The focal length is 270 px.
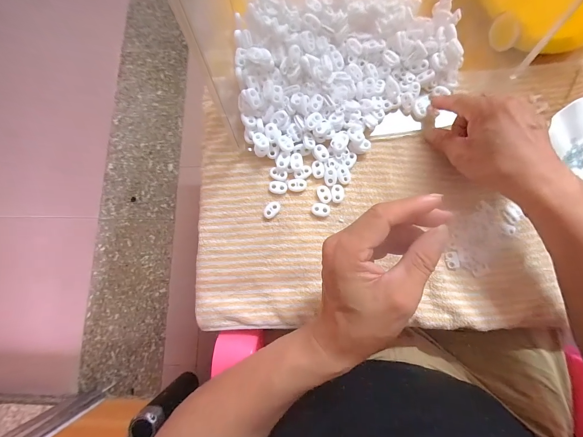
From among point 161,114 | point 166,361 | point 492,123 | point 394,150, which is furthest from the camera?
point 161,114

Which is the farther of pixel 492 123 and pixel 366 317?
pixel 492 123

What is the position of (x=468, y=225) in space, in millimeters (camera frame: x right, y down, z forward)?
(207, 8, 315)

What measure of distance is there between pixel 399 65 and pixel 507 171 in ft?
0.602

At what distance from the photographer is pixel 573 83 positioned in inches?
13.43

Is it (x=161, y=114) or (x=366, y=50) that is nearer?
(x=366, y=50)

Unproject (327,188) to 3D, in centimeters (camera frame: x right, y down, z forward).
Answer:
(4.4, -3.6, 32.9)

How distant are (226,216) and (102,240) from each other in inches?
29.68

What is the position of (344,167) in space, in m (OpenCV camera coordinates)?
(0.064, -0.062, 0.329)

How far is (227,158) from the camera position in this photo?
0.346 meters

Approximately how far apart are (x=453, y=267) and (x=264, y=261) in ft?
0.715

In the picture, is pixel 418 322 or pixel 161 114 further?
pixel 161 114

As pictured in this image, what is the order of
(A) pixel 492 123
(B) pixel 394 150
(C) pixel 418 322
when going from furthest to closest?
1. (B) pixel 394 150
2. (C) pixel 418 322
3. (A) pixel 492 123

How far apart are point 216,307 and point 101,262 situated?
740 mm

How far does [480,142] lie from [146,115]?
1.019 m

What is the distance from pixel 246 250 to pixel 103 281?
0.747m

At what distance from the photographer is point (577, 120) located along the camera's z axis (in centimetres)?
31.9

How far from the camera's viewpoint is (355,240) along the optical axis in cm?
18.5

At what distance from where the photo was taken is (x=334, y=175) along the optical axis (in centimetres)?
32.8

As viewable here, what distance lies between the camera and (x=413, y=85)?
33.5 centimetres

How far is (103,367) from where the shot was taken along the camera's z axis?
778 mm

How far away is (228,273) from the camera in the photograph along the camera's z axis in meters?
0.325

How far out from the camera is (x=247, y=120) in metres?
0.323
